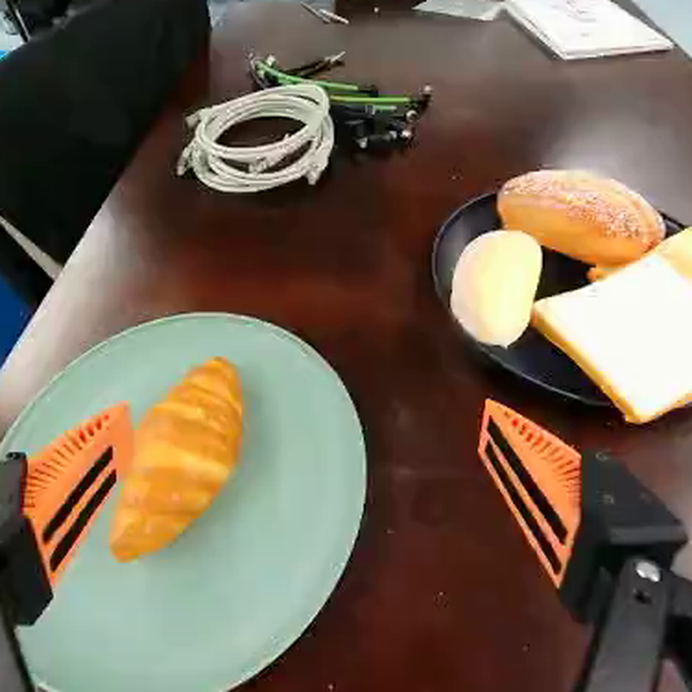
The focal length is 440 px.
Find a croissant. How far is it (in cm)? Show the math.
Location: (189, 436)
Endpoints: (160, 547), (206, 363)
Apparent size = sqrt((206 - 160)^2 + (547 - 363)^2) = 190 px
Physical size ≈ 12.2 cm
Distance = focal length * physical size / apparent size = 440 * 12.2 / 190 = 28.3 cm
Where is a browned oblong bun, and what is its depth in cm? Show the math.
Location: (584, 214)
Endpoints: (567, 256), (595, 174)
Apparent size = sqrt((595 - 567)^2 + (256 - 174)^2) = 87 px
Physical size ≈ 7.3 cm
Distance = focal length * physical size / apparent size = 440 * 7.3 / 87 = 36.9 cm
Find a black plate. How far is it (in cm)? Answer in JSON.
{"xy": [534, 360], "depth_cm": 33.9}
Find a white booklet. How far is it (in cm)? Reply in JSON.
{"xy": [578, 24], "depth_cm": 73.3}
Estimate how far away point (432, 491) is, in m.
0.292
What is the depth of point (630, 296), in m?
0.335
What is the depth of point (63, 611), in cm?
25.3
